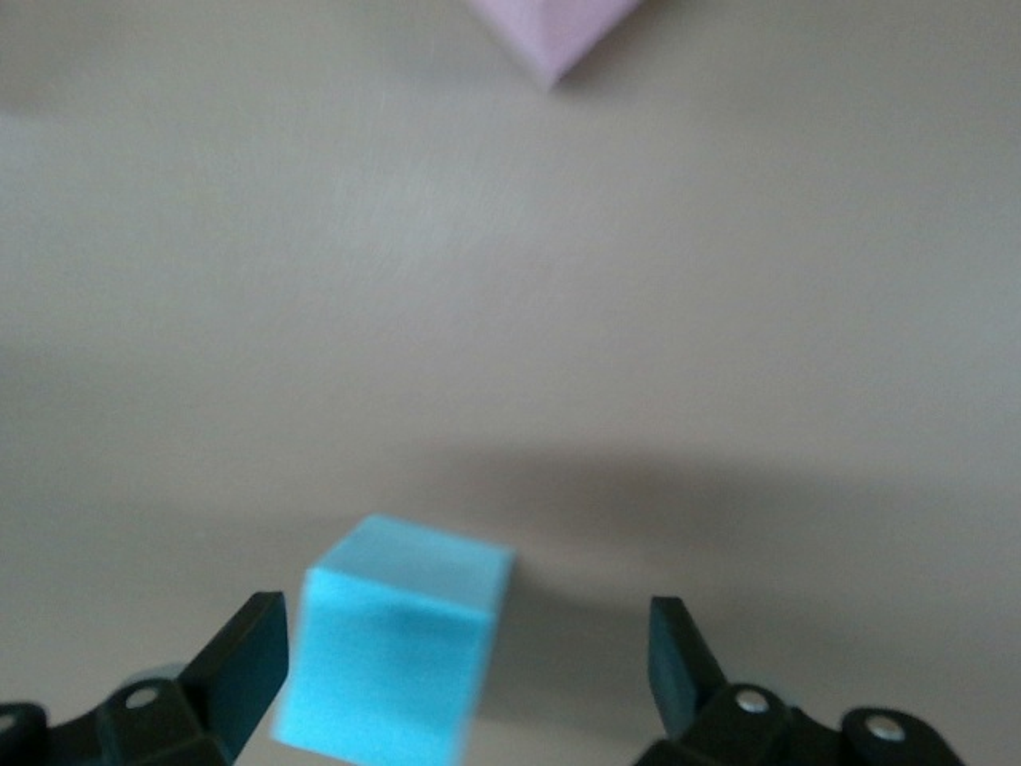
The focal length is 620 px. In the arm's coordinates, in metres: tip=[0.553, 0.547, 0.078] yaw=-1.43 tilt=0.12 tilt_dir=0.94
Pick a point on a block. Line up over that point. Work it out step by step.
Block: pixel (399, 621)
Spot straight below the gripper: (505, 522)
Error right in the image ≈ -0.029 m
Error up in the image ≈ -0.016 m
Image right, in the arm's axes = (cos(yaw), sin(yaw)) = (cos(-1.43), sin(-1.43)) = (0.140, -0.990)
Image up, in the arm's axes = (-sin(yaw), cos(yaw)) = (0.990, 0.140)
Move = error right × image right + error up × image up = -0.029 × (0.140, -0.990) + (-0.016) × (0.990, 0.140) = (-0.020, 0.026) m
New position = tip + move = (0.553, 0.547) + (-0.020, 0.026) = (0.533, 0.573) m
Length of the move = √((-0.020)² + 0.026²) = 0.033 m
Already lined up (within 0.02 m)? 0.033 ≥ 0.02, so no
